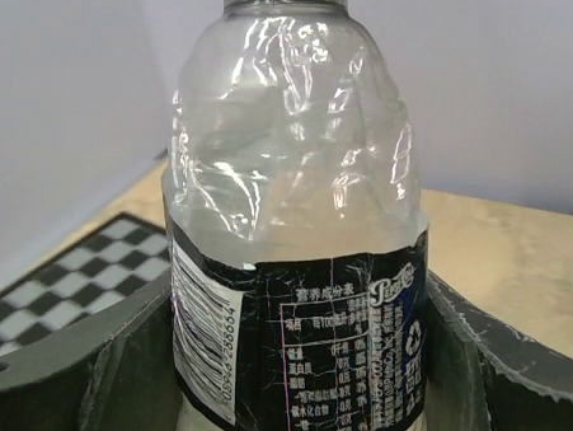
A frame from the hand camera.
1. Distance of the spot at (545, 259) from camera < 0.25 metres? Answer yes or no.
no
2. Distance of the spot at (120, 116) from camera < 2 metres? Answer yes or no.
yes
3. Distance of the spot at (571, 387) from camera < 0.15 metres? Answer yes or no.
yes
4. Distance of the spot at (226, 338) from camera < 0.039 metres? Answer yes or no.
no
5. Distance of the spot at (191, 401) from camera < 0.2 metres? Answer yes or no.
yes
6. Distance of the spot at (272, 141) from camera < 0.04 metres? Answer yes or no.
no
